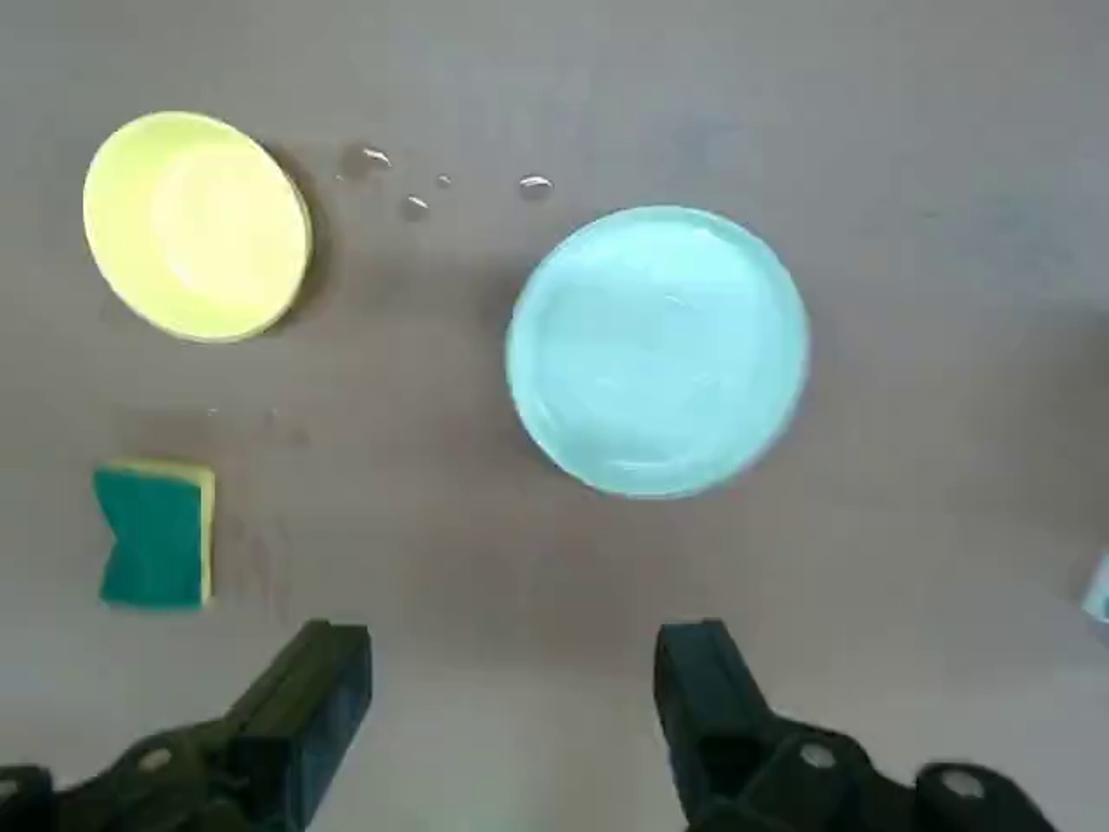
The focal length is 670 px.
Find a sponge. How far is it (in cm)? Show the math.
Pixel: (156, 533)
Endpoints: (154, 460), (154, 609)
Size in pixels = 609 - 460 = 149 px
Physical size ≈ 10.6 cm
Depth = focal length * physical size / size in pixels = 670 * 10.6 / 149 = 47.7 cm
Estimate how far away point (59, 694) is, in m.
0.520
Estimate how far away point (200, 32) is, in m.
0.370
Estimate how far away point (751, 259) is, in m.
0.402
